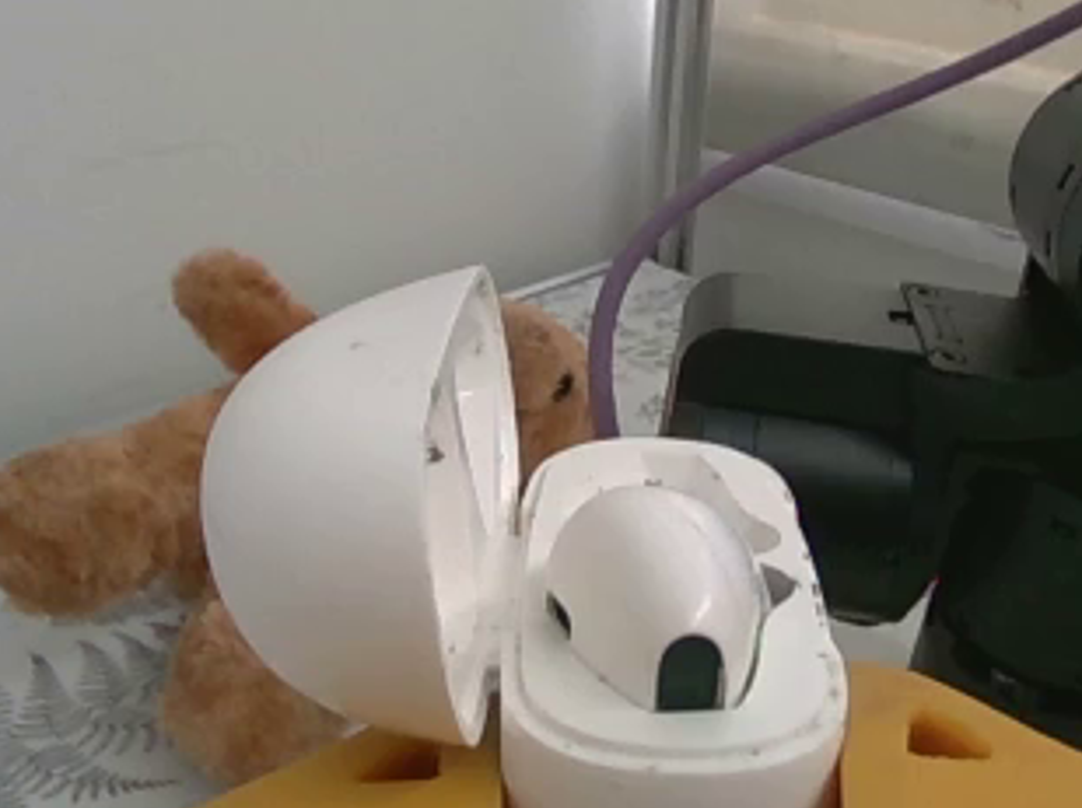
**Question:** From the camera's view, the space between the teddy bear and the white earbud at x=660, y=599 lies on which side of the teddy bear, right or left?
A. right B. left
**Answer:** A.

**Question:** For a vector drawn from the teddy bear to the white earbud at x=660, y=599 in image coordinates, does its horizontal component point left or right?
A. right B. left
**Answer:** A.

